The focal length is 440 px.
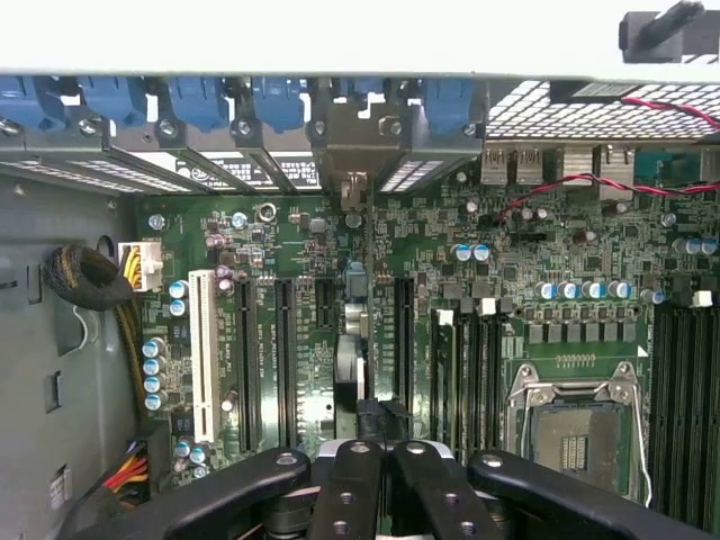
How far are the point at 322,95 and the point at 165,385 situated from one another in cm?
17.7

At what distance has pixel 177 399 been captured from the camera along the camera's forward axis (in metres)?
0.23

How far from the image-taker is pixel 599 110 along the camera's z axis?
152mm

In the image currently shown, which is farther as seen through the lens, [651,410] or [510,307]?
[651,410]

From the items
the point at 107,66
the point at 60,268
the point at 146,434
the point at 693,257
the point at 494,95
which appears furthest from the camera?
the point at 693,257

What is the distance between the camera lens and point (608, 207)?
0.759 ft

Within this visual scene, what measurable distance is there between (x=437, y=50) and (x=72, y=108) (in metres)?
0.09

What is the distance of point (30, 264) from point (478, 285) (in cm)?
19.5

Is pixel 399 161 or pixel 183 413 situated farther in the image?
pixel 183 413

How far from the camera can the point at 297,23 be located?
0.252ft

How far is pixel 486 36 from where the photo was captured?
79mm

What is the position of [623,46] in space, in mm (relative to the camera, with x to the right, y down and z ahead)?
(49, -42, 81)

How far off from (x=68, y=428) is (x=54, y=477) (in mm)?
18

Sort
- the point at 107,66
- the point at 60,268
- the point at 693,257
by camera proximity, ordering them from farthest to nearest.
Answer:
1. the point at 693,257
2. the point at 60,268
3. the point at 107,66

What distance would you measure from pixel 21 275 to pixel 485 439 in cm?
22.4

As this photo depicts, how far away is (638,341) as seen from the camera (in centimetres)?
24.1

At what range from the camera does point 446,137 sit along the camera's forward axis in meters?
0.12

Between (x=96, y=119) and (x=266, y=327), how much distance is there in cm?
13.6

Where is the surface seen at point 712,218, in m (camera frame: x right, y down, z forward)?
(0.193, -0.031, 0.239)

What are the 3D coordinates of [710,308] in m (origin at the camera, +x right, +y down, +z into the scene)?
(0.188, 0.018, 0.234)

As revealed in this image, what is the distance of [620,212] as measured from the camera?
0.23 m

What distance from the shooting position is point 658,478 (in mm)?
245
